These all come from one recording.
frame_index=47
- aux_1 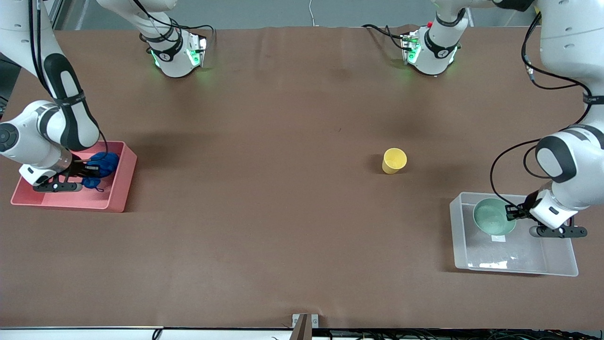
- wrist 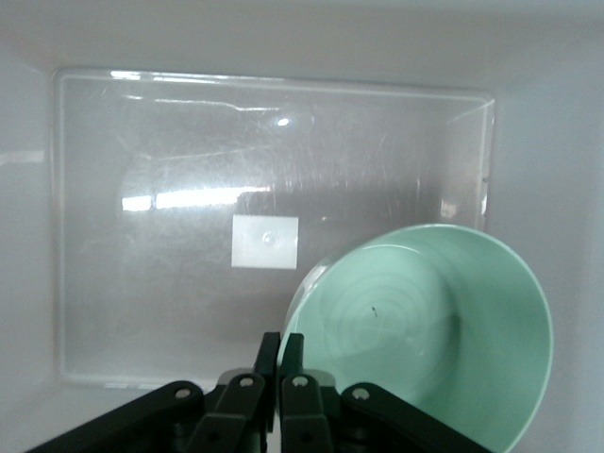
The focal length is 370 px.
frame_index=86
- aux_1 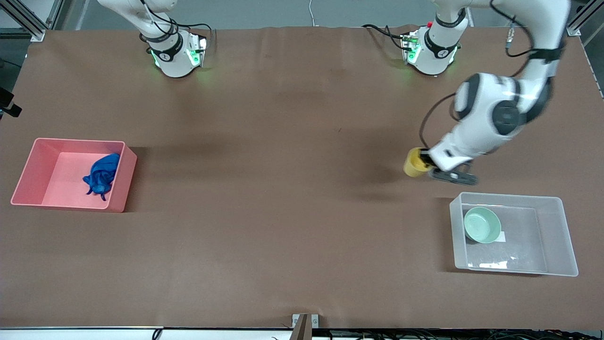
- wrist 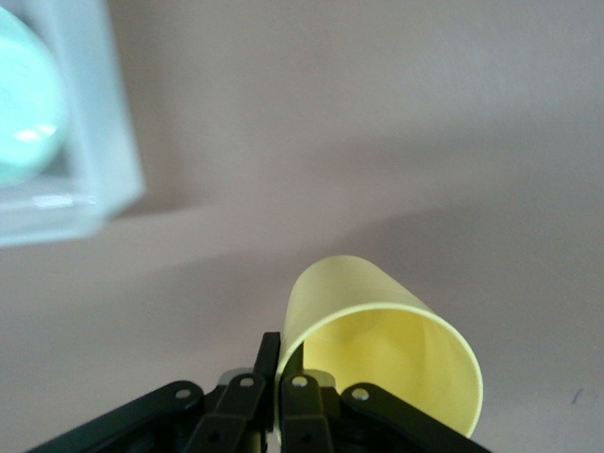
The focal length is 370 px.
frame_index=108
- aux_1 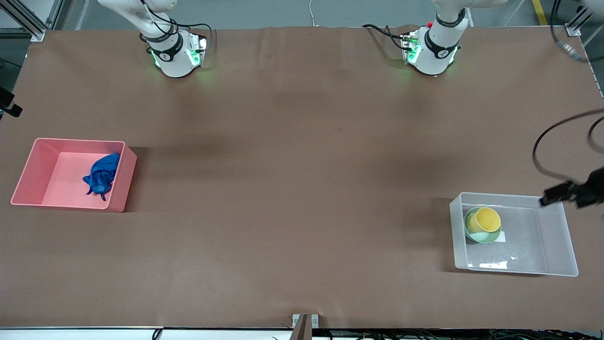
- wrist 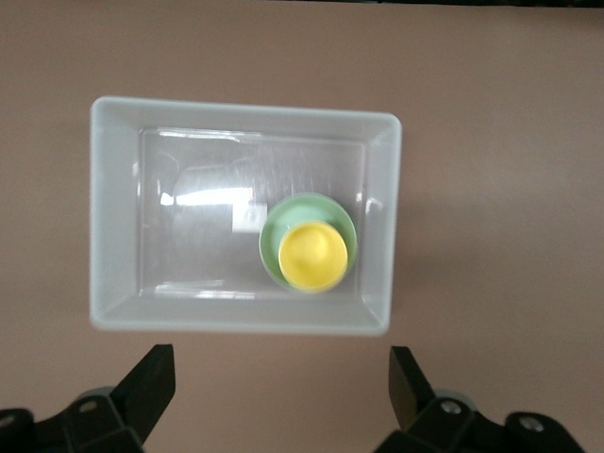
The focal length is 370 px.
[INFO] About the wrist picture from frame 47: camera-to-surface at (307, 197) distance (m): 0.254
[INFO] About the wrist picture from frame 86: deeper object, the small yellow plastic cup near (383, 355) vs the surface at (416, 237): surface at (416, 237)
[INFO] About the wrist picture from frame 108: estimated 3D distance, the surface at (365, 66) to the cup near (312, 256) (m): 0.265
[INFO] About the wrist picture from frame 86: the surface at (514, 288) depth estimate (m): 0.344
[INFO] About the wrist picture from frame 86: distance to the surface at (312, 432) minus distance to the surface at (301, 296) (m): -0.083
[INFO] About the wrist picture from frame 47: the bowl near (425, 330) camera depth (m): 0.211
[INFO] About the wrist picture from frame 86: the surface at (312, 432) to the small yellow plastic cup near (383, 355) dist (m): 0.124
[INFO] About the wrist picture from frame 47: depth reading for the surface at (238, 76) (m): 0.246
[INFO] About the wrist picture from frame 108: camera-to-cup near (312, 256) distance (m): 0.422
